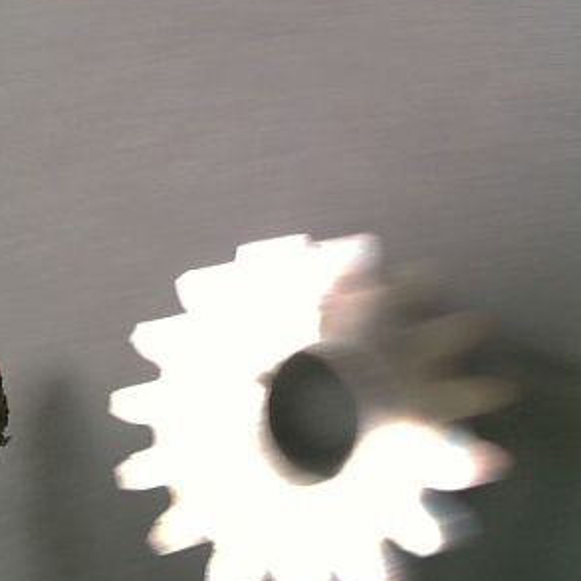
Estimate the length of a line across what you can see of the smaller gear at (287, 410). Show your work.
True size ≈ 4.9 cm
Edge pixels: (172, 317), (449, 543)
Size in the image = sqrt((449 - 172)^2 + (543 - 317)^2) = 357 px
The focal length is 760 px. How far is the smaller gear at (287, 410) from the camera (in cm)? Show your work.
Depth = focal length * true size / size in the image = 760 * 4.9 / 357 = 10.4 cm
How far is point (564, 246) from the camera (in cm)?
11.2
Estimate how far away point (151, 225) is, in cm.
11.7
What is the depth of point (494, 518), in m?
0.105
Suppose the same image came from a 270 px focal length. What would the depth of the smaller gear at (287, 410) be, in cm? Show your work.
Depth = focal length * true size / size in the image = 270 * 4.9 / 357 = 3.7 cm
